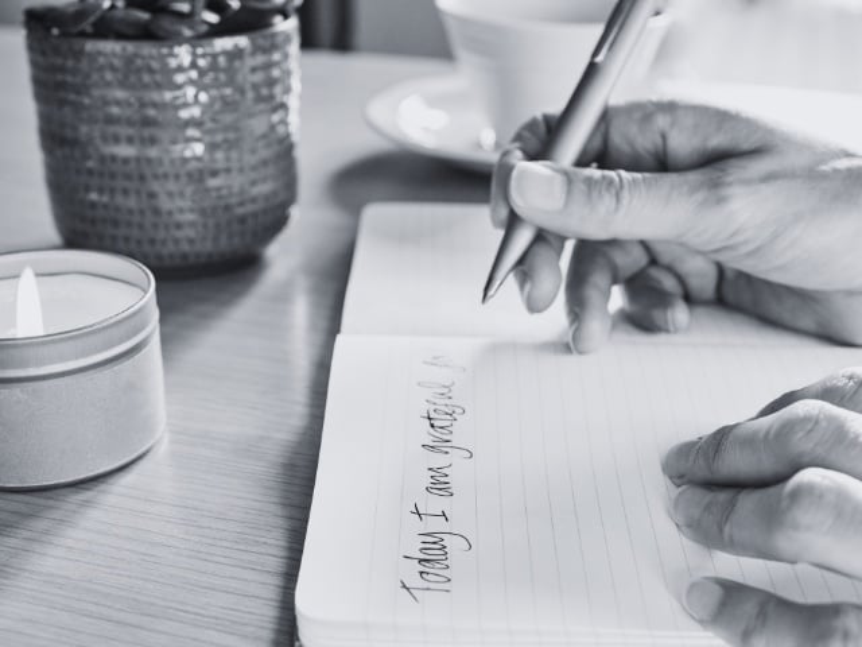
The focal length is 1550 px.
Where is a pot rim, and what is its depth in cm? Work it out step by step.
Location: (159, 43)
Opposite edges: (27, 35), (296, 24)
Size in the image = √((296 − 27)² + (35 − 24)²) = 269 px
Real size ≈ 10.0 cm
Distance from the camera = focal length × real size ÷ size in the image = 1550 × 10.0 ÷ 269 = 57.6 cm
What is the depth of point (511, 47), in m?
0.66
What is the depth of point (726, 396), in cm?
49.5
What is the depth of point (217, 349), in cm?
54.2
